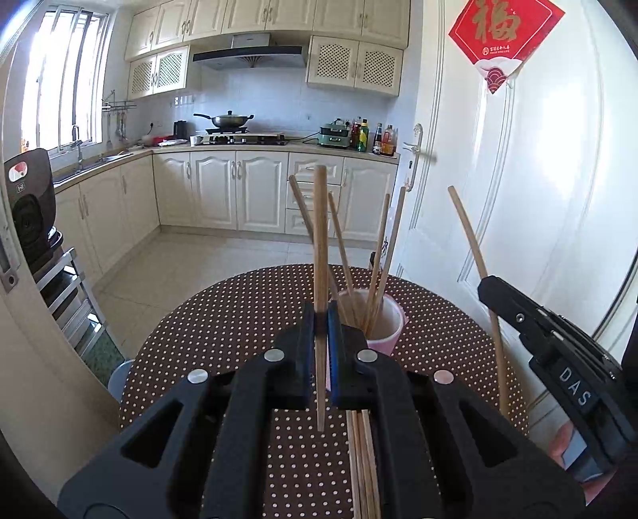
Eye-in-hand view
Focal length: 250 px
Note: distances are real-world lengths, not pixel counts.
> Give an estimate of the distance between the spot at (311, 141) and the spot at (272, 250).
Looks like 37.1 in.
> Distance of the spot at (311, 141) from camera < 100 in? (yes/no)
Yes
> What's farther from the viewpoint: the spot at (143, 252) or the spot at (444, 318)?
The more distant is the spot at (143, 252).
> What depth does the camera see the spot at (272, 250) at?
72.0 in from the camera.
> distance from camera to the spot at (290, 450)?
7.3 in.
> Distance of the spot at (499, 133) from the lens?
It's roughly 15.4 in from the lens.
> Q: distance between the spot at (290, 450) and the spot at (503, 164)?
The distance is about 23.8 in.
